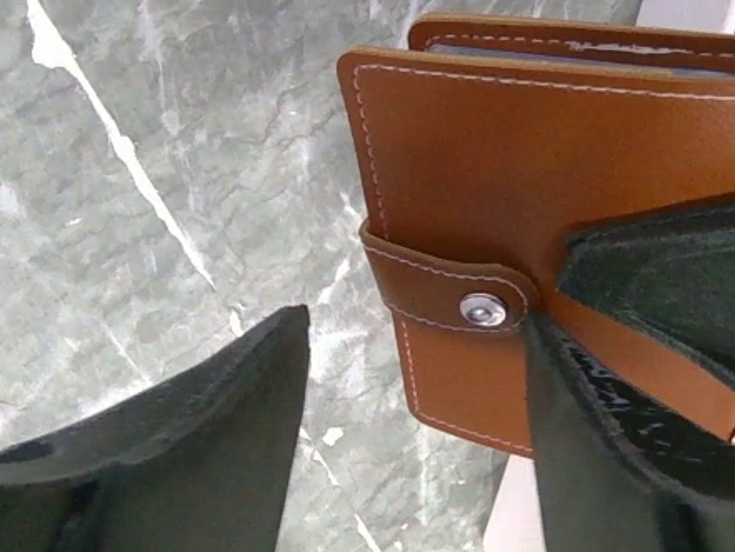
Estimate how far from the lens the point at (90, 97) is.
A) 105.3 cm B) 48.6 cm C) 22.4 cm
C
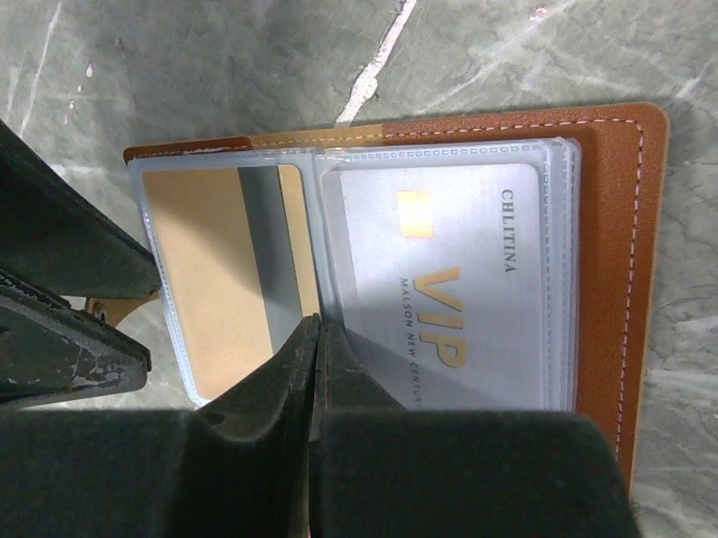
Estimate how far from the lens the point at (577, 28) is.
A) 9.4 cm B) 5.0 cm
A
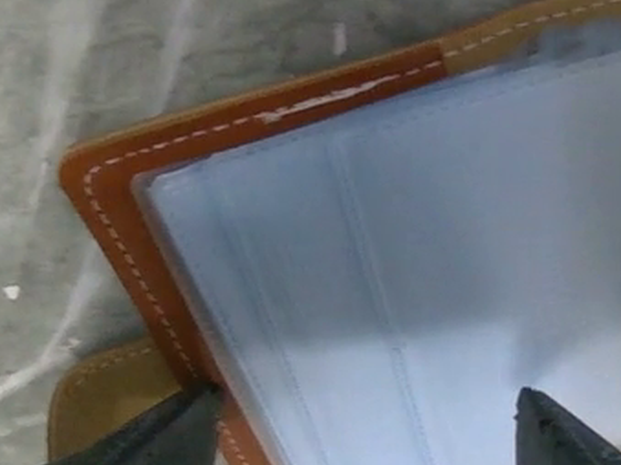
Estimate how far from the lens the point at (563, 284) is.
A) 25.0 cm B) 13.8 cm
B
